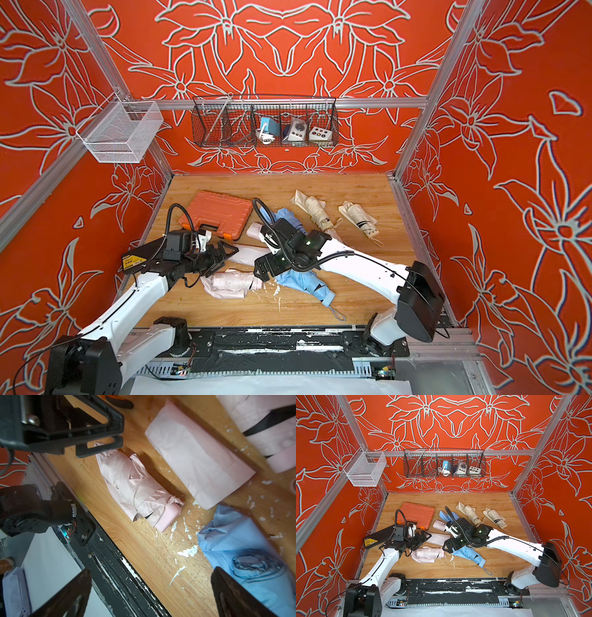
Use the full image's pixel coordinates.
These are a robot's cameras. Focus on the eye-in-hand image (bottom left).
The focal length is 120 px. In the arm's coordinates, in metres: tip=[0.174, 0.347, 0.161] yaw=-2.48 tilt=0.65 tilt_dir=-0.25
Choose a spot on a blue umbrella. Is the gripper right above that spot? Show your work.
Blue umbrella: at (257, 567)
Going straight down, the gripper lands at: (187, 536)
Offset right in the picture: about 0.088 m
Offset up in the picture: about -0.018 m
Picture right, in the arm's axes = (cos(yaw), sin(yaw)) = (cos(-2.48), sin(-2.48)) = (-0.789, -0.614)
Picture up, in the arm's axes = (-sin(yaw), cos(yaw)) = (0.614, -0.789)
Move = offset right * picture right + offset up * picture up = 0.088 * (-0.789, -0.614) + (-0.018) * (0.614, -0.789) = (-0.080, -0.040) m
Goal = tip + move = (0.174, 0.347) + (-0.080, -0.040) = (0.094, 0.307) m
Distance to move = sqrt((-0.080)^2 + (-0.040)^2) = 0.089 m
Lined up (within 0.02 m)? 0.089 >= 0.02, so no
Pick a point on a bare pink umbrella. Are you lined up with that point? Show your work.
Bare pink umbrella: at (138, 487)
Going straight down, the gripper lands at: (187, 536)
Offset right in the picture: about -0.073 m
Offset up in the picture: about 0.080 m
Picture right, in the arm's axes = (cos(yaw), sin(yaw)) = (cos(-2.48), sin(-2.48)) = (-0.789, -0.614)
Picture up, in the arm's axes = (-sin(yaw), cos(yaw)) = (0.614, -0.789)
Move = offset right * picture right + offset up * picture up = -0.073 * (-0.789, -0.614) + 0.080 * (0.614, -0.789) = (0.107, -0.018) m
Goal = tip + move = (0.174, 0.347) + (0.107, -0.018) = (0.281, 0.329) m
Distance to move = sqrt(0.107^2 + (-0.018)^2) = 0.109 m
Lined up (within 0.02 m)? 0.109 >= 0.02, so no
